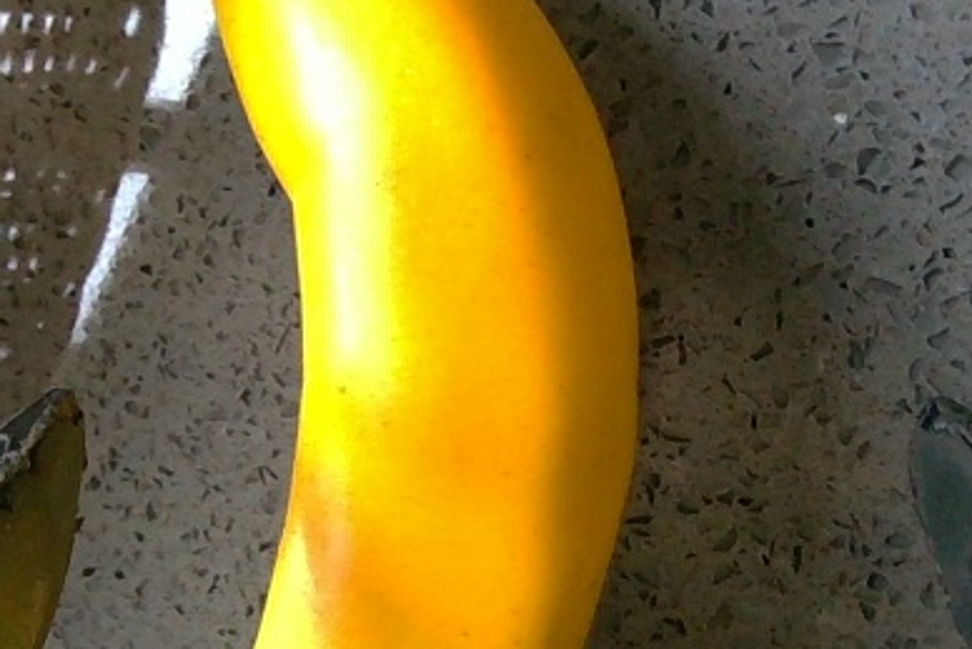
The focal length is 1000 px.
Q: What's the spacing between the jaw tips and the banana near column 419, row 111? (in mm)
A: 32 millimeters.
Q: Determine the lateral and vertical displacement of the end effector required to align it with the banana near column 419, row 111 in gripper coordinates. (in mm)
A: Left by 8 millimeters, up by 27 millimeters.
